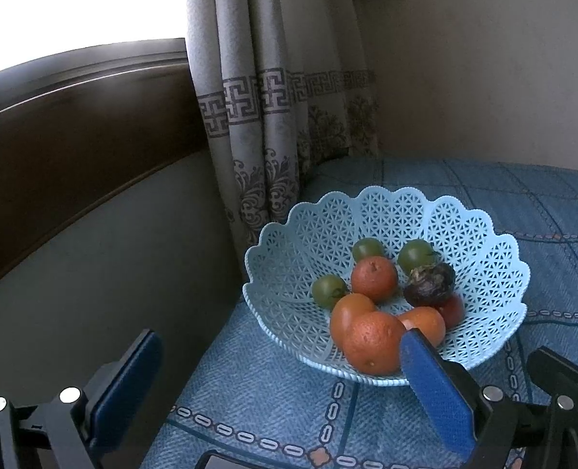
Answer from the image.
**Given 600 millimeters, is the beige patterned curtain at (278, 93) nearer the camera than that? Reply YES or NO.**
YES

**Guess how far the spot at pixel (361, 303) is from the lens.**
Its depth is about 194 millimeters.

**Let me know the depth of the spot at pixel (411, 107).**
1046 millimeters from the camera.

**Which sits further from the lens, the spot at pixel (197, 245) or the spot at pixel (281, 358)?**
Farther: the spot at pixel (197, 245)

